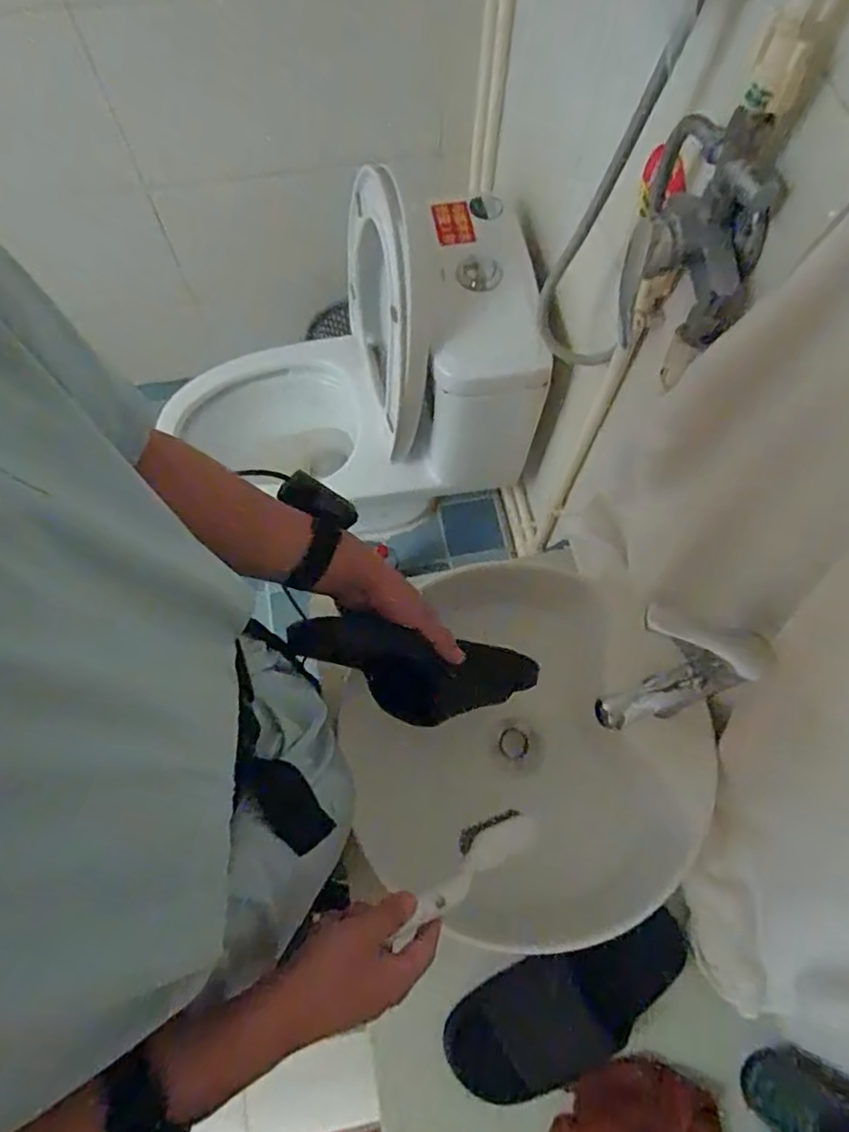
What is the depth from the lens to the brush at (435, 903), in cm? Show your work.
Edge pixels: (389, 943), (534, 824)
True size parallel to the image plane ~ 16.3 cm
Size in pixels = sqrt((534 - 389)**2 + (943 - 824)**2) = 188 px
Focal length ~ 620 px
Distance = focal length * true size / size in pixels = 620 * 16.3 / 188 = 53.8 cm
